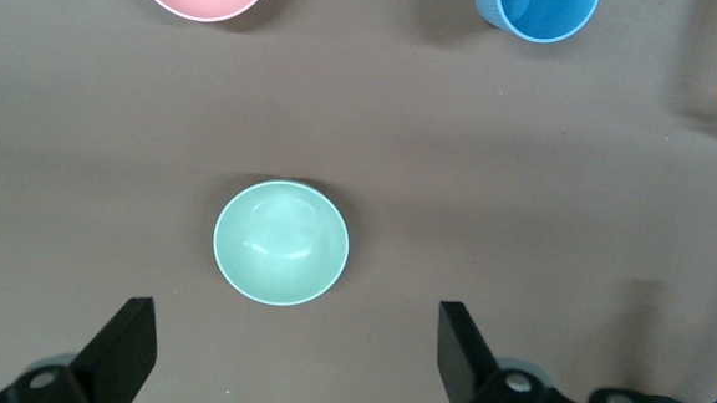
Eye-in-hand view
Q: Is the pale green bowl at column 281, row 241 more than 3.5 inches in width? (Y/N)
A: Y
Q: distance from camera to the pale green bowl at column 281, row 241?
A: 53.0 centimetres
